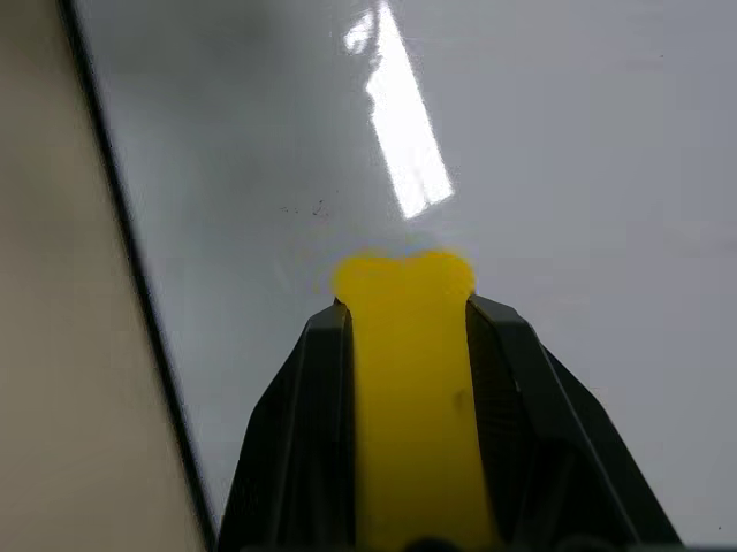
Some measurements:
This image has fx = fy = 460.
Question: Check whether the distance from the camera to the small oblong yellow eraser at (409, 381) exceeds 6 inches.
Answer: nope

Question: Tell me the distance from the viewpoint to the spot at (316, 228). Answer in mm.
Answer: 139

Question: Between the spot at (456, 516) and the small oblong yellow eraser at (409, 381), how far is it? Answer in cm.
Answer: 2.4

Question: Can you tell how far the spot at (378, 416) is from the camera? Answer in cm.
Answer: 8.2

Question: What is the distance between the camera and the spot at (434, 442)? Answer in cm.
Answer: 7.9

